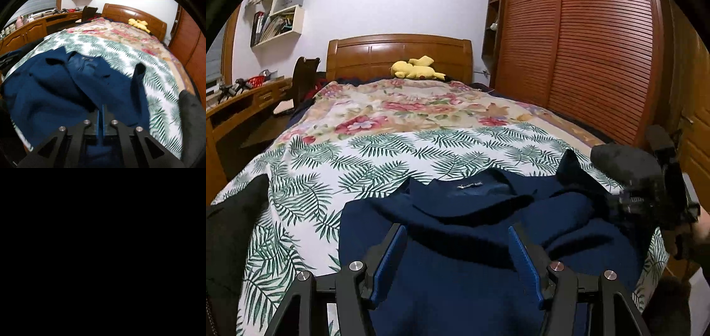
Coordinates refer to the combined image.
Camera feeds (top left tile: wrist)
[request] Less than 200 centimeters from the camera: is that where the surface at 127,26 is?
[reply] yes
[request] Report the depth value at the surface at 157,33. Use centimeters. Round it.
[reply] 102 centimeters
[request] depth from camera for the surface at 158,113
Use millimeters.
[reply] 187 millimeters
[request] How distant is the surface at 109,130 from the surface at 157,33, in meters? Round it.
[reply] 1.85 meters
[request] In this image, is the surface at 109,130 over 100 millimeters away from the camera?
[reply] no
